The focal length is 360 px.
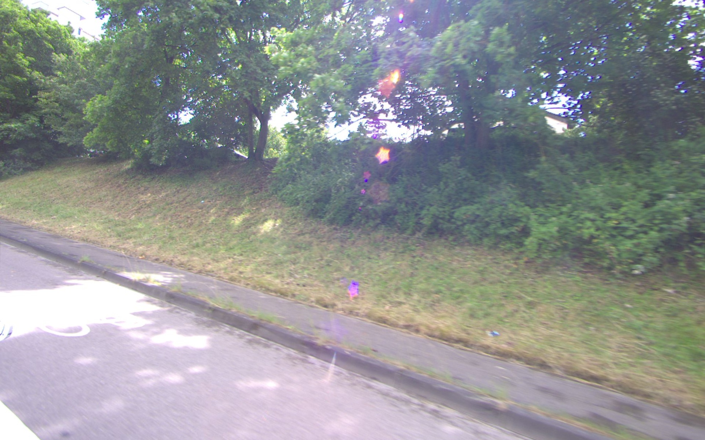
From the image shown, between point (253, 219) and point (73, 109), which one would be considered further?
point (73, 109)

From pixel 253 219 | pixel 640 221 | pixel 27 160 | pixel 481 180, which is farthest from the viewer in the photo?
pixel 27 160

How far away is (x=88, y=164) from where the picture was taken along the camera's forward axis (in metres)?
24.4

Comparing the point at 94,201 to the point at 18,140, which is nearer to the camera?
the point at 94,201

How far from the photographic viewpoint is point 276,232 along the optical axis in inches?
399

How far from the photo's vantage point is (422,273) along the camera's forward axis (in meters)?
6.94

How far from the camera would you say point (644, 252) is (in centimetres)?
575

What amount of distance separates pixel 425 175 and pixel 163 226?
847 cm

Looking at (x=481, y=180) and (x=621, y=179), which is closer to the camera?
(x=621, y=179)

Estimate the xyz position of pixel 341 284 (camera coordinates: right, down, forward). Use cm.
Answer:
(-24, 102, 700)

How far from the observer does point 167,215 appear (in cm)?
1280

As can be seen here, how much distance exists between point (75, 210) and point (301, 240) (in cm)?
1117

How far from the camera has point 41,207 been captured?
1559cm

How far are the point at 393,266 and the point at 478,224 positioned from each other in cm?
209

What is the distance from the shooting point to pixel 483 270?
6.95 metres

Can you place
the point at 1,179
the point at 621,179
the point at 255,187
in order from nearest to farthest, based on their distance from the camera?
the point at 621,179
the point at 255,187
the point at 1,179

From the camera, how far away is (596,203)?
669 centimetres

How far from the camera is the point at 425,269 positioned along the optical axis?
7155 millimetres

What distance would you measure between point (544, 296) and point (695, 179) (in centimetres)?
344

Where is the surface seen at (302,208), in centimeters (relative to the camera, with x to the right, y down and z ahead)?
(-150, -60, 1059)

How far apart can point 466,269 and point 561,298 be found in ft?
5.47

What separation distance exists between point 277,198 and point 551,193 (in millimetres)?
8357

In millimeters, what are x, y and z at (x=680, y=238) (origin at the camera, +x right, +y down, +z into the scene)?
(5549, 137, 6169)
